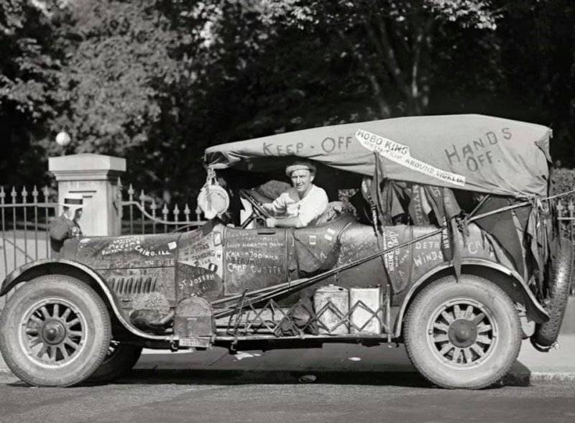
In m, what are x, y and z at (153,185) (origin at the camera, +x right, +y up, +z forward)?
(-4.58, 0.88, 33.03)

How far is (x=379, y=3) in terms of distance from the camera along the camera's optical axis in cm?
1891

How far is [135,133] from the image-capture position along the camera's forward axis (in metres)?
26.8

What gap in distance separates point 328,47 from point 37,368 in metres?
15.2

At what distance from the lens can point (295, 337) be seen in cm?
786

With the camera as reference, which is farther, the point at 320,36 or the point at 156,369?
the point at 320,36

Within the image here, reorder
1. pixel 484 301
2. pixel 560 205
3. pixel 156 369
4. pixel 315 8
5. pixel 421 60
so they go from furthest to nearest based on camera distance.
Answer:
pixel 421 60, pixel 315 8, pixel 560 205, pixel 156 369, pixel 484 301

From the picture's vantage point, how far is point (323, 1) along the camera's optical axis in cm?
1856

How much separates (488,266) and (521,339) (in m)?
0.65

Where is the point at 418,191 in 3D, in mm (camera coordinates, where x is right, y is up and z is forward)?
(1114, 171, 8203)

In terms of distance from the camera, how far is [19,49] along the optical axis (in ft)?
84.5

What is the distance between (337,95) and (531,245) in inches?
644

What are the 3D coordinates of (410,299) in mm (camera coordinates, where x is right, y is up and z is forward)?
(1003, -713, 7859)

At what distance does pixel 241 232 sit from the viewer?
822 centimetres

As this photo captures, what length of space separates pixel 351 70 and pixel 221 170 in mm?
15158

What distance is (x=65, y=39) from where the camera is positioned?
90.8 ft

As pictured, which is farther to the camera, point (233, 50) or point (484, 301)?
point (233, 50)

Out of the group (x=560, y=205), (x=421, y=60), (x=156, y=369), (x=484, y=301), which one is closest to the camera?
(x=484, y=301)

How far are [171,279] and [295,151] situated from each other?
5.01 ft

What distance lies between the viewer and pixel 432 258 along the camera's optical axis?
793cm

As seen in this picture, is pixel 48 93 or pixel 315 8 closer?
pixel 315 8

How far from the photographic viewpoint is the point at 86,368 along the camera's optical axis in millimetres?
8102

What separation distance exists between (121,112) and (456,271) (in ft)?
57.4
